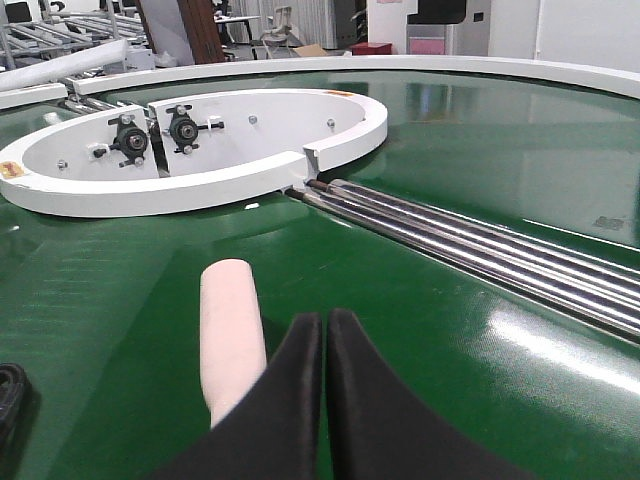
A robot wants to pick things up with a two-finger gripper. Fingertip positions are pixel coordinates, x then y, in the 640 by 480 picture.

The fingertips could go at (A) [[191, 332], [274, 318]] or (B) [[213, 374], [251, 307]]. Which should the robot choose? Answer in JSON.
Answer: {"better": "A", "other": "too_narrow"}

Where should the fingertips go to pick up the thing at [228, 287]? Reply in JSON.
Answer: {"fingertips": [[188, 364], [282, 345]]}

